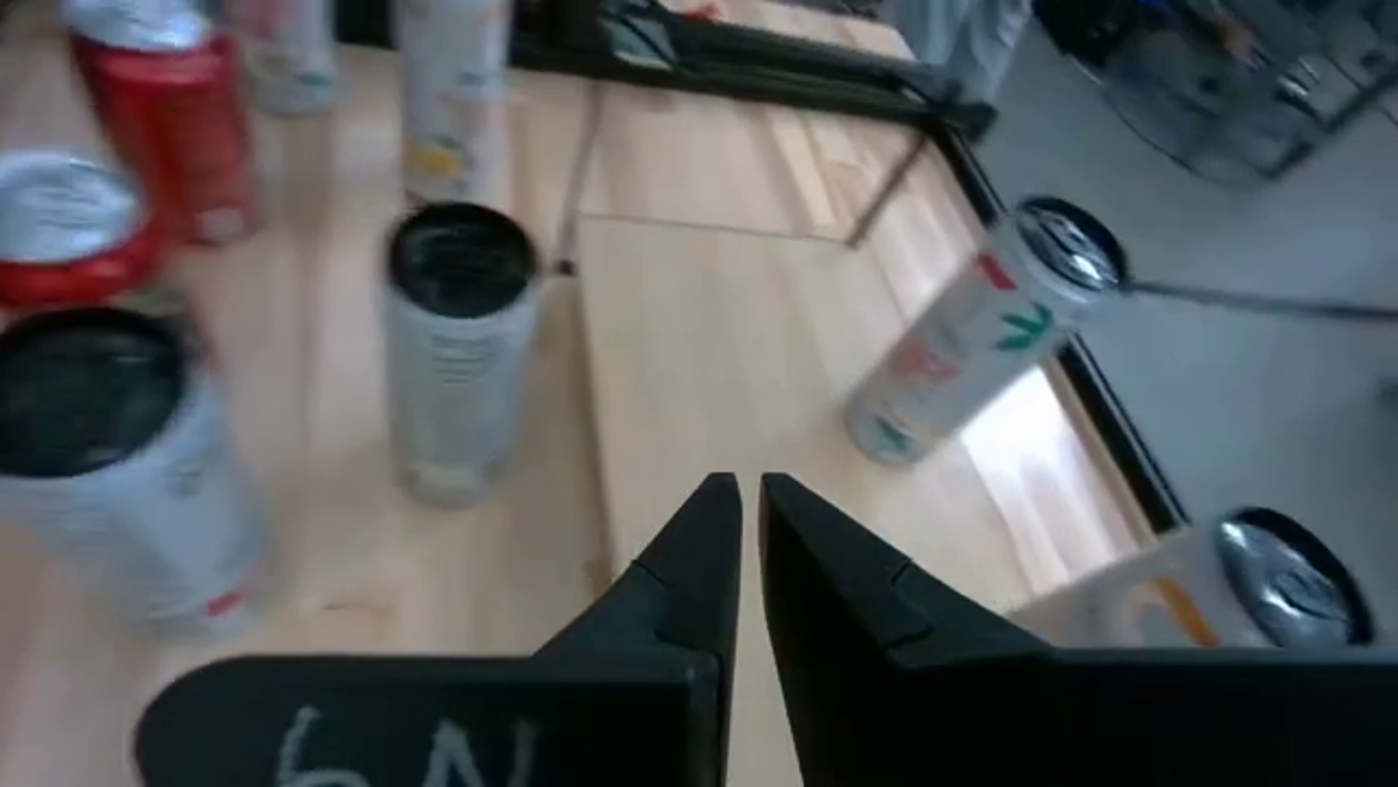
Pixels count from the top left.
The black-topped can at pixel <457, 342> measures 2.0 inches across.
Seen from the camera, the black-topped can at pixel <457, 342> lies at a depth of 9.6 inches.
